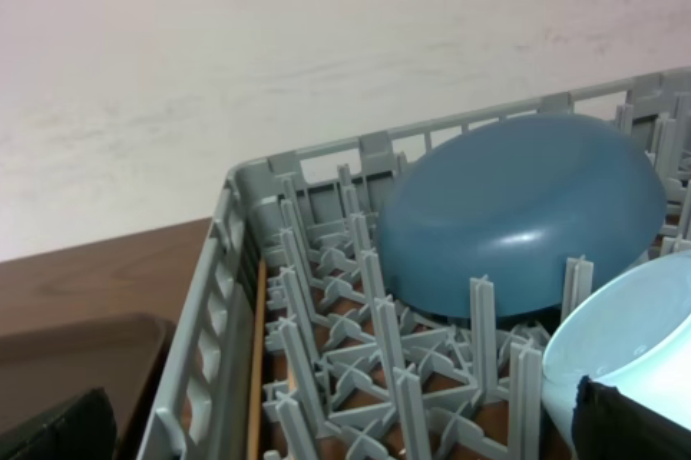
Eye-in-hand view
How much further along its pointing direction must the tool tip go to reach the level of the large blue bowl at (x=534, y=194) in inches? approx. 8 inches
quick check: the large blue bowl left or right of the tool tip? right
